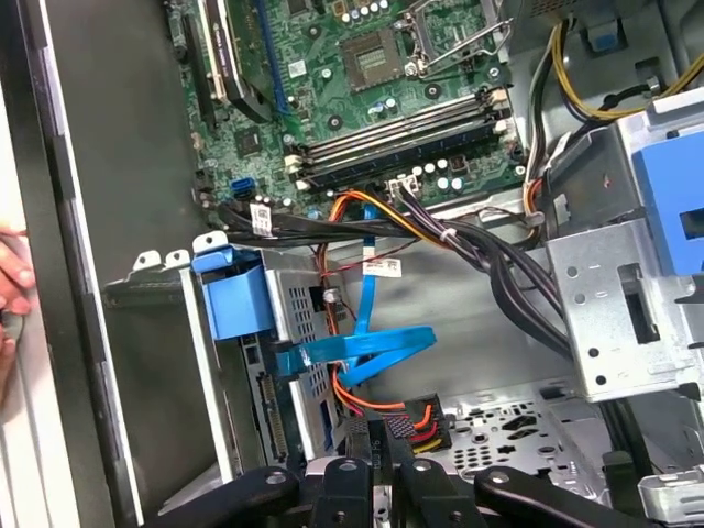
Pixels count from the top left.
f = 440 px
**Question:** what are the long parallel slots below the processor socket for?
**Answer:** memory sticks (ram)

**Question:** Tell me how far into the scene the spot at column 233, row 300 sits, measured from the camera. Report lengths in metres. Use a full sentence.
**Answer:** The estimated depth of the spot at column 233, row 300 from the camera is 0.195 meters.

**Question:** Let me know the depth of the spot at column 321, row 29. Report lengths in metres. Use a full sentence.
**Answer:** The distance between the lens and the spot at column 321, row 29 is 0.337 meters.

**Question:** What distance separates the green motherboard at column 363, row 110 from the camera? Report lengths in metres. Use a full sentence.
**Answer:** Judging by eye, the green motherboard at column 363, row 110 is 0.328 meters from the camera.

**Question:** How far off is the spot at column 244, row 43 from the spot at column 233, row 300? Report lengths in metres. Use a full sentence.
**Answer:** The distance of the spot at column 233, row 300 from the spot at column 244, row 43 is about 0.192 meters.

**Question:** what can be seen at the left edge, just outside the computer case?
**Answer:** a person's fingers

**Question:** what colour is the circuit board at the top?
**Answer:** green

